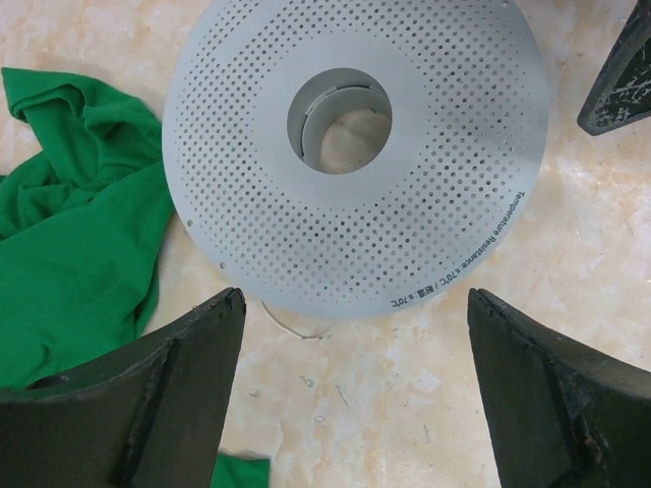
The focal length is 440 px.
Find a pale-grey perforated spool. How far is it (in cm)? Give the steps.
Location: (337, 244)
Opposite edges: (165, 158), (540, 158)
Size in the image = 540 - 165 = 375 px
Physical size ≈ 19.3 cm
Depth = focal length · physical size / size in the image = 440 · 19.3 / 375 = 22.6 cm
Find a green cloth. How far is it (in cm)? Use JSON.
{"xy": [38, 248], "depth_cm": 27.5}
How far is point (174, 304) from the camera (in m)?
0.309
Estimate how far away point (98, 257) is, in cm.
28.3
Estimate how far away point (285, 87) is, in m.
0.228
